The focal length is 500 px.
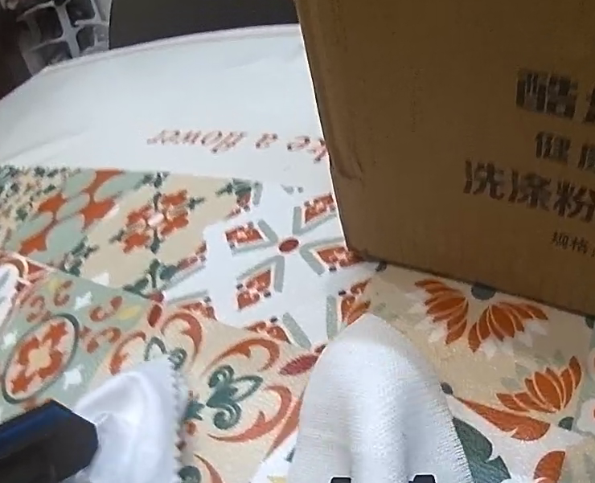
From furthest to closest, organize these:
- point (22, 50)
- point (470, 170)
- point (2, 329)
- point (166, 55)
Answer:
point (22, 50)
point (166, 55)
point (2, 329)
point (470, 170)

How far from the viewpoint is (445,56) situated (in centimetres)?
12.6

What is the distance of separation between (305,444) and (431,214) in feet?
0.293

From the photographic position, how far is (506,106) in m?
0.126

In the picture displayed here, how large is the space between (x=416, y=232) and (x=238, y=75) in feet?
1.010

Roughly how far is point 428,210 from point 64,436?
142mm

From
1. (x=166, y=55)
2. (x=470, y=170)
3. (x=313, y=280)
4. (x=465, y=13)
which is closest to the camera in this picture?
(x=465, y=13)

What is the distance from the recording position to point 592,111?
0.111m

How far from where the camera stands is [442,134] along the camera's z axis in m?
0.145

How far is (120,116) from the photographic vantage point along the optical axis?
0.436 m

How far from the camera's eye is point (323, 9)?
13.5cm

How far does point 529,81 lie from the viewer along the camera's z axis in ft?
0.383

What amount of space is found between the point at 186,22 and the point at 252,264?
0.551m

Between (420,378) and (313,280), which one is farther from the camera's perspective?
(313,280)

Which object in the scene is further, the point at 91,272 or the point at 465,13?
the point at 91,272

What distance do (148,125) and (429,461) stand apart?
356 mm

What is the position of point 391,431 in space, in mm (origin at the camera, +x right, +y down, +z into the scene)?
(23, 46, 113)

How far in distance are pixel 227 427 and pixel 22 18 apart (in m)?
2.099

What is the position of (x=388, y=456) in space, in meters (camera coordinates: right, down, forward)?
(0.021, 0.050, 0.107)

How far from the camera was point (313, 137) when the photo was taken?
1.002 ft

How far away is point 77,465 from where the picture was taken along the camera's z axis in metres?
0.137

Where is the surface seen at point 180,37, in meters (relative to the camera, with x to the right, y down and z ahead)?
(-0.164, -0.283, 0.626)

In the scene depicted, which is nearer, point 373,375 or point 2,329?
point 373,375
